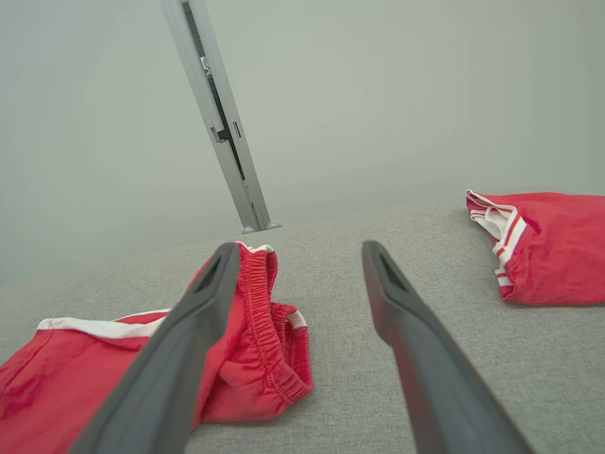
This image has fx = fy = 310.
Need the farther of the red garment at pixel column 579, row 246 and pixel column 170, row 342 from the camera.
That would be the red garment at pixel column 579, row 246.
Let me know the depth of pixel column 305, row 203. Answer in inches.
It's about 31.0 inches away.
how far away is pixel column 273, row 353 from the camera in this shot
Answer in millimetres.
Somewhere near 216 millimetres.
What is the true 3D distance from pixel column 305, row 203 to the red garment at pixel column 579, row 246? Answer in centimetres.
Close to 56.9 centimetres.
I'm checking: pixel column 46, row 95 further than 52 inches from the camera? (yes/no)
no
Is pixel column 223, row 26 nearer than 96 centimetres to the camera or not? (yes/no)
yes
